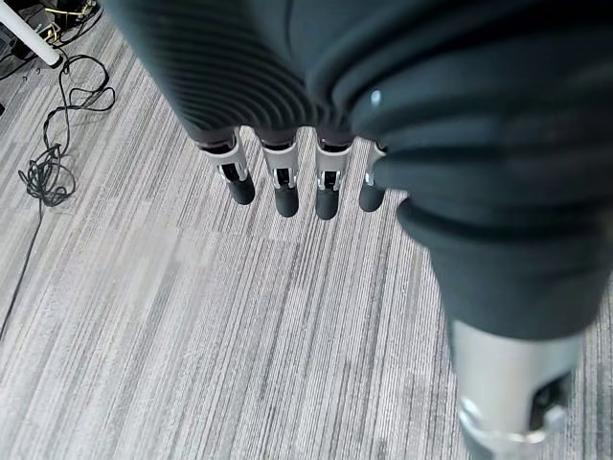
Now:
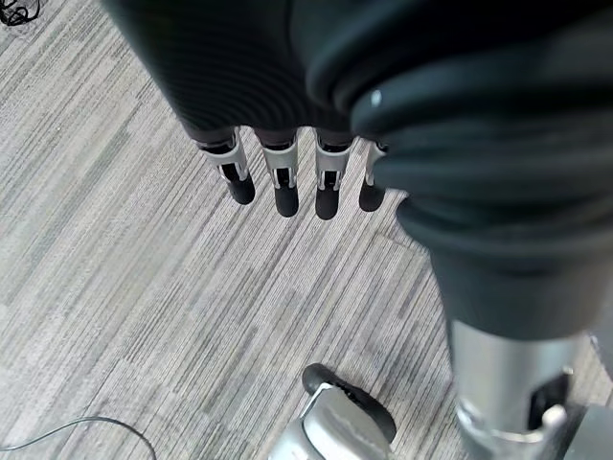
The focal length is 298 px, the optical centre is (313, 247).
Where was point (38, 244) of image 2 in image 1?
[118, 408]
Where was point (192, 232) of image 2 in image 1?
[269, 340]
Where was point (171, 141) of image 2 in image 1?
[220, 252]
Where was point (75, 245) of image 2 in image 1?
[154, 397]
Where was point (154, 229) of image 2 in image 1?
[228, 351]
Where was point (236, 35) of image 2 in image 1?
on the gripper
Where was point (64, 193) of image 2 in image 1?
[132, 342]
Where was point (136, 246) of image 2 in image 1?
[215, 377]
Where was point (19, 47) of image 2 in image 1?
[65, 221]
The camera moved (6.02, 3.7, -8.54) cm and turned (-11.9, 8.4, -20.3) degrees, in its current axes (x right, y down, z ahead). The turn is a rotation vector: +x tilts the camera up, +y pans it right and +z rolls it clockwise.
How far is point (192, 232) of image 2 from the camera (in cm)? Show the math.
Match in image 1: (269, 340)
Lens distortion: small
Corrected for the turn = (269, 340) rotated by (11.9, -8.4, 20.3) degrees = (207, 250)
Shift in y = 250 - 232 = 18 px
Pixels from centre = 250 - 247 = 3 px
Depth = (focal length * move down - pixels from centre * move ahead) / shift = (298 * 3.7 - 3 * (-8.54)) / 18 = (1102.6 - (-25.62)) / 18 = 1128.22 / 18 = 62.7 cm
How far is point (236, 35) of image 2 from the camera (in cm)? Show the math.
Match in image 1: it moves with the camera, so can't triangulate
Depth by eye: about 5.5 cm
